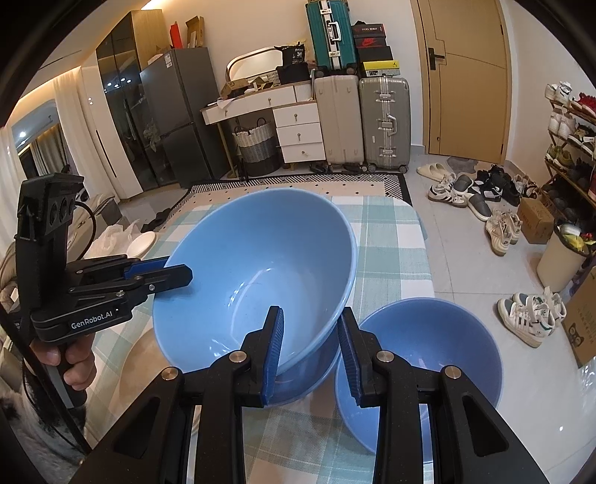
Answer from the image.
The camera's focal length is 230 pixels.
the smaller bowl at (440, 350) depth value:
251mm
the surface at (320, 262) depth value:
198mm
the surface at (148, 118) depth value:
1842mm
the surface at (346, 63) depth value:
1263mm
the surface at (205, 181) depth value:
2225mm
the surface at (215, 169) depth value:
2184mm
